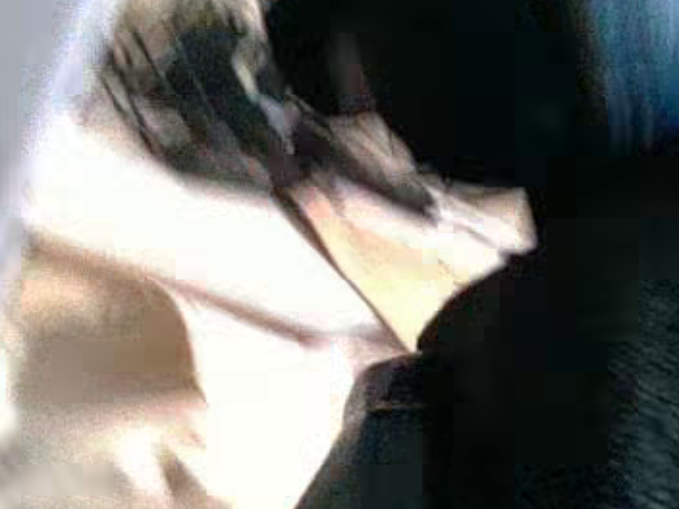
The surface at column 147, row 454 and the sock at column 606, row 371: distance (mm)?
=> Approximately 288 mm.
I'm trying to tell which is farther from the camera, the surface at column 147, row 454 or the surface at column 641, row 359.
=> The surface at column 147, row 454.
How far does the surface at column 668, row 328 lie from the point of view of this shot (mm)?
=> Approximately 57 mm.
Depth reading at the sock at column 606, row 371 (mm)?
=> Approximately 55 mm.
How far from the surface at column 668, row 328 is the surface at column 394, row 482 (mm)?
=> Approximately 25 mm.
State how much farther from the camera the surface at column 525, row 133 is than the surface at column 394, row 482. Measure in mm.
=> Approximately 21 mm.
